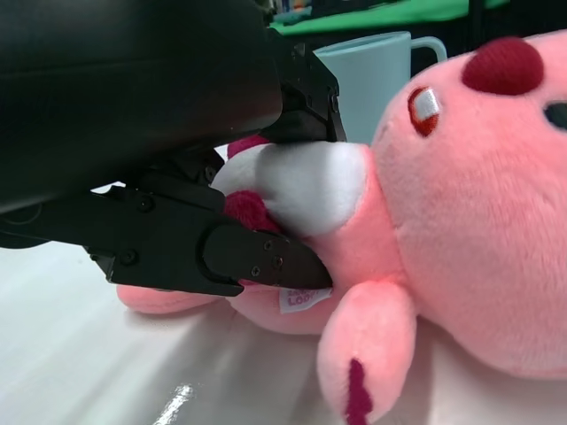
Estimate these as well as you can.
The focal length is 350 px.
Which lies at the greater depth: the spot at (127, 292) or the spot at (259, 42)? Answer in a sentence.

The spot at (127, 292) is deeper.

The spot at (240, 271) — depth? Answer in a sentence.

The depth is 10.1 cm.

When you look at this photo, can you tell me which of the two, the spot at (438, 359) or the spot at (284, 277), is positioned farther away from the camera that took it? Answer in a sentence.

My answer is the spot at (438, 359).

